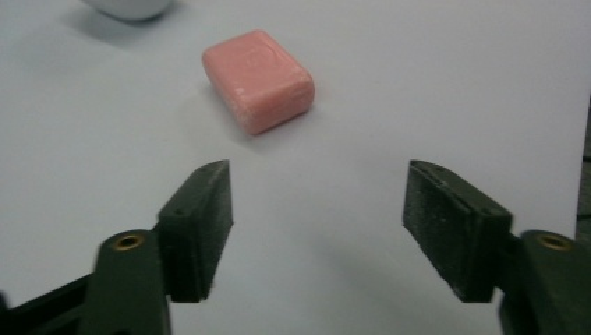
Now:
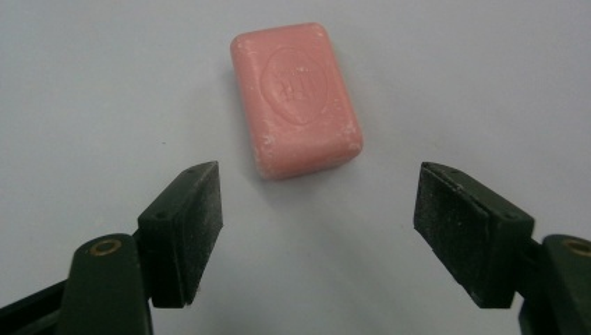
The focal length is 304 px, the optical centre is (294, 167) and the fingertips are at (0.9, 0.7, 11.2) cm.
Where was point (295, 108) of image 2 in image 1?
[255, 71]
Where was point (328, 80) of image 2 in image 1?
[274, 51]
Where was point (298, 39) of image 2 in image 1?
[248, 39]
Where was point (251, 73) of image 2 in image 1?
[219, 63]
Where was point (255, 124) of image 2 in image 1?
[228, 88]
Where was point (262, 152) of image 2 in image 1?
[237, 100]
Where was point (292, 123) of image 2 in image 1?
[255, 79]
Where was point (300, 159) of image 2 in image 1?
[267, 97]
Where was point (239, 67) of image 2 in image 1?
[210, 64]
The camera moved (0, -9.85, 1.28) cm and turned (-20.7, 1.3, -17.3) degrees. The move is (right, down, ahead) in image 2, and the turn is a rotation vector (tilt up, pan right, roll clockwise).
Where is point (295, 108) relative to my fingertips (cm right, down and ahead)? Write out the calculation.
In image 1: (255, 71)
Lens distortion: small
Without the rotation = (255, 71) rotated by (20.7, -1.3, 17.3) degrees = (295, -82)
Shift in y = -82 − 108 = -190 px
Pixels from centre = -82 − 167 = -249 px
Depth = (focal length × move down − pixels from centre × move ahead) / shift = (304 × (-9.85) − (-249) × 1.28) / (-190) = (-2994.4 − (-318.72)) / (-190) = -2675.68 / (-190) = 14.1 cm
Right of the camera = (x − centre x) × depth / focal length = (295 − 294) × 14.1 / 304 = 0.0 cm
Down from the camera = (y − centre y) × depth / focal length = (108 − 167) × 14.1 / 304 = -2.7 cm
Offset = (right, down, depth) − fingertips = (0.0, -2.7, 14.1) − (0.9, 0.7, 11.2) = (-0.9, -3.4, 2.9) cm
Between the fingers? no
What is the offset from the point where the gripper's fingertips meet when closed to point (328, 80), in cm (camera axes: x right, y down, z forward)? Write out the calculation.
In image 1: (274, 51)
Lens distortion: small
Without the rotation = (274, 51) rotated by (20.7, -1.3, 17.3) degrees = (325, -103)
Shift in y = -103 − 80 = -183 px
Pixels from centre = -103 − 167 = -270 px
Depth = (focal length × move down − pixels from centre × move ahead) / shift = (304 × (-9.85) − (-270) × 1.28) / (-183) = (-2994.4 − (-345.6)) / (-183) = -2648.8 / (-183) = 14.5 cm
Right of the camera = (x − centre x) × depth / focal length = (328 − 294) × 14.5 / 304 = 1.6 cm
Down from the camera = (y − centre y) × depth / focal length = (80 − 167) × 14.5 / 304 = -4.1 cm
Offset = (right, down, depth) − fingertips = (1.6, -4.1, 14.5) − (0.9, 0.7, 11.2) = (0.7, -4.8, 3.3) cm
Between the fingers? no
